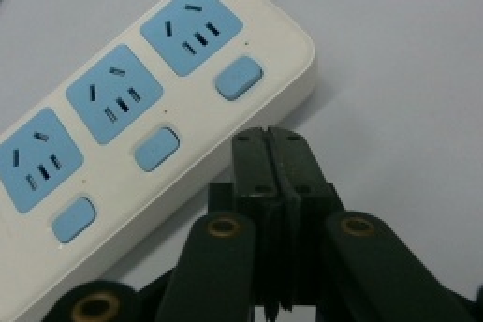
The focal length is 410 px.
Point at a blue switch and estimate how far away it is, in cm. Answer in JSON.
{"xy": [158, 148], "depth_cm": 15.7}
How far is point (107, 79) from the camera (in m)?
0.172
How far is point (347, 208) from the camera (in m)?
0.163
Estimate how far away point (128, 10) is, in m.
0.221
